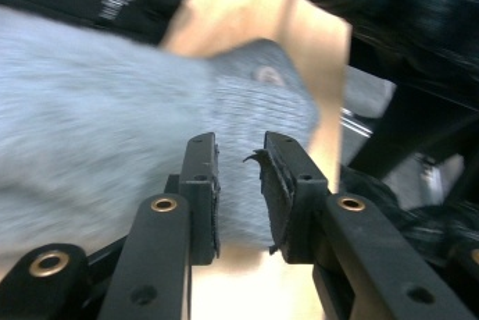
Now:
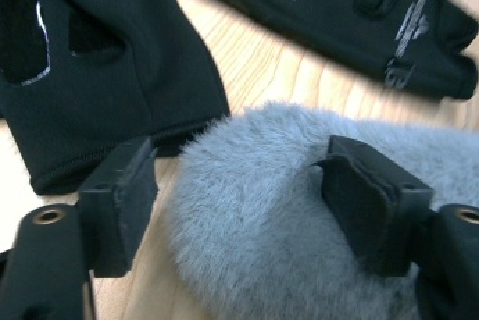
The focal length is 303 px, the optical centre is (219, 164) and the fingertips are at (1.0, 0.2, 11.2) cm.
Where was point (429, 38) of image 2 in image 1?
[139, 3]
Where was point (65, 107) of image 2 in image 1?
out of view
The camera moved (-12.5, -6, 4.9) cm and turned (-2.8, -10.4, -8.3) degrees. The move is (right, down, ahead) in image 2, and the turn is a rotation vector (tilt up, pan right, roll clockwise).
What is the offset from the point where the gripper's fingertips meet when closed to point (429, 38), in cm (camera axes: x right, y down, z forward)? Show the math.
In image 1: (139, 3)
Lens distortion: small
Without the rotation = (139, 3) rotated by (2.8, 10.4, 8.3) degrees = (219, -18)
Parallax in x = 219 - 429 = -210 px
Pixels from centre = 219 - 219 = 0 px
Depth = (focal length · move right - pixels from centre · move ahead) / parallax = (303 · (-12.5) - 0 · 4.9) / (-210) = (-3787.5 - 0) / (-210) = -3787.5 / (-210) = 18.0 cm
Right of the camera ≈ 12.7 cm
Down from the camera ≈ -7.6 cm
From the fingertips = (right, down, depth) - fingertips = (12.7, -7.6, 18.0) - (1.0, 0.2, 11.2) = (11.7, -7.8, 6.8) cm
Between the fingers? no
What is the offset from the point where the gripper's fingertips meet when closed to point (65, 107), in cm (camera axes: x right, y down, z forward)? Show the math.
In image 1: out of view, so can't triangulate
Depth by eye ≈ 11.8 cm
Right of the camera = (x - centre x) · depth / focal length = (65 - 219) · 11.8 / 303 = -6.0 cm
Down from the camera = (y - centre y) · depth / focal length = (107 - 164) · 11.8 / 303 = -2.2 cm
From the fingertips = (right, down, depth) - fingertips = (-6.0, -2.2, 11.8) - (1.0, 0.2, 11.2) = (-7.0, -2.4, 0.6) cm
Between the fingers? no
